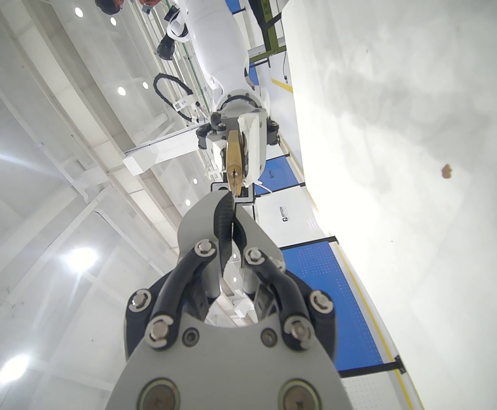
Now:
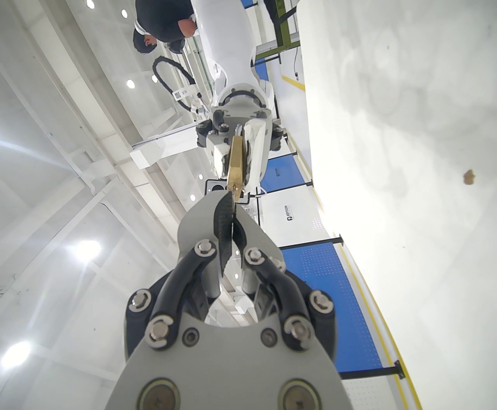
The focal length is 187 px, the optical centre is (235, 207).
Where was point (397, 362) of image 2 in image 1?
[397, 357]
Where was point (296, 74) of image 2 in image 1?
[285, 77]
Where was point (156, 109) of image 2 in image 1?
[148, 115]
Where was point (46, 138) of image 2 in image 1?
[37, 147]
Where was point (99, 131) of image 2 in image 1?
[91, 138]
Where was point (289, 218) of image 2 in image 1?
[284, 219]
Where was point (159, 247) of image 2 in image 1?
[155, 253]
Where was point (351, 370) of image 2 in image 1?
[351, 367]
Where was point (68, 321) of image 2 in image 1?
[65, 333]
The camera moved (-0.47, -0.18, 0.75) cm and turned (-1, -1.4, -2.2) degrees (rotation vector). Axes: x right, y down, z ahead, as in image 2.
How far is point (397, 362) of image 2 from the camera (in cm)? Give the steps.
Same point in image 1: (397, 357)
Lens distortion: too large to triangulate
Depth by eye ~ 141.2 cm
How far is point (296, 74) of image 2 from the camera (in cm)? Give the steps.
Same point in image 1: (285, 77)
Lens distortion: small
With the camera's turn undone = (285, 77) rotated by (1, 1.4, 2.2) degrees = (296, 73)
Parallax in y = 73 - 74 = -1 px, too small to triangulate
Depth by eye ~ 303.1 cm
